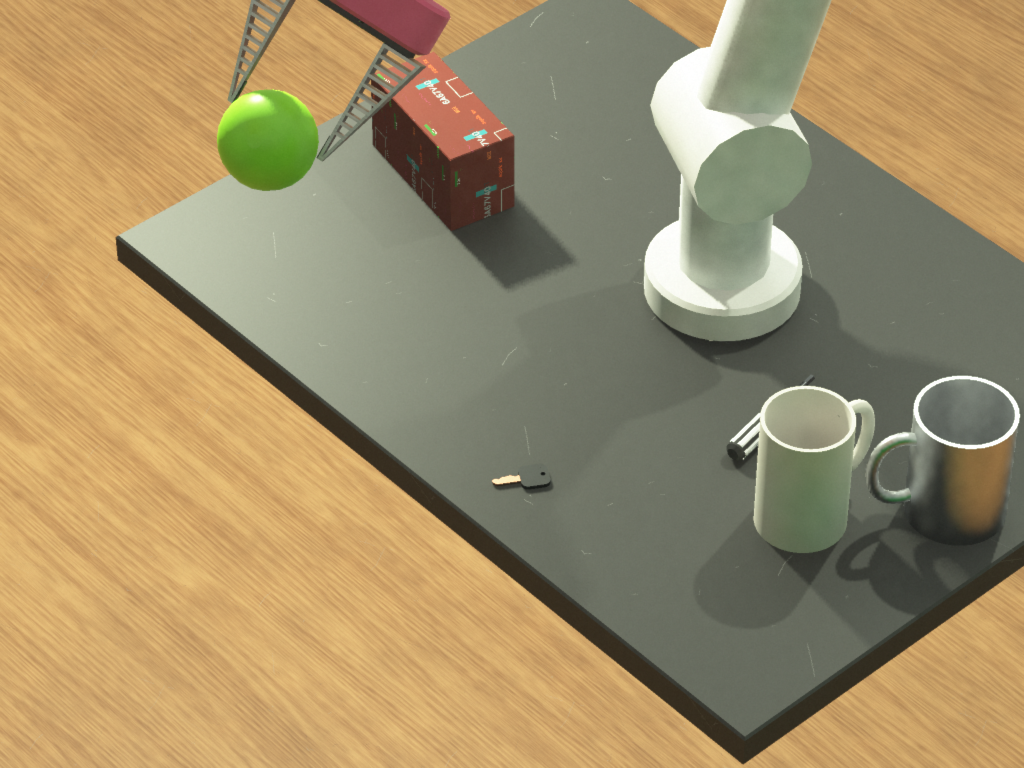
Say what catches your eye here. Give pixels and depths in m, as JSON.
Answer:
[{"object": "mug", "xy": [807, 466], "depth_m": 2.773}, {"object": "key", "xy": [527, 477], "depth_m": 2.890}]

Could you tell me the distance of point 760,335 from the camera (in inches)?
118.48

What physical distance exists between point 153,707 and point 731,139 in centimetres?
131.1

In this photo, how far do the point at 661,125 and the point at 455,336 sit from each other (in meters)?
0.244

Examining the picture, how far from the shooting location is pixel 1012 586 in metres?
4.068

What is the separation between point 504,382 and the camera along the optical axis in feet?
9.758

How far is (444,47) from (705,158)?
191.8 centimetres

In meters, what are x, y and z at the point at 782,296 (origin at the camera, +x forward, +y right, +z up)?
(3.001, 0.219, 0.071)

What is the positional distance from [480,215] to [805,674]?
569mm

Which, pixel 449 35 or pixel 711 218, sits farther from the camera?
pixel 449 35

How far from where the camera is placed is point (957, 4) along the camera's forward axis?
15.851 ft

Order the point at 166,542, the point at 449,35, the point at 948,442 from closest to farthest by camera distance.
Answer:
the point at 948,442 < the point at 166,542 < the point at 449,35

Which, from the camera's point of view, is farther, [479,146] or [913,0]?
[913,0]

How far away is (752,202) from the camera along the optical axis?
115.04 inches

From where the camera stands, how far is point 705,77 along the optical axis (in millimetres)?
2896

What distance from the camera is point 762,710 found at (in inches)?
107.03

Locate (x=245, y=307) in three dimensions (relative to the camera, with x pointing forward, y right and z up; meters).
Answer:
(3.039, -0.218, 0.063)

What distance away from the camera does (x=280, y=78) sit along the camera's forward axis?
4.716 meters
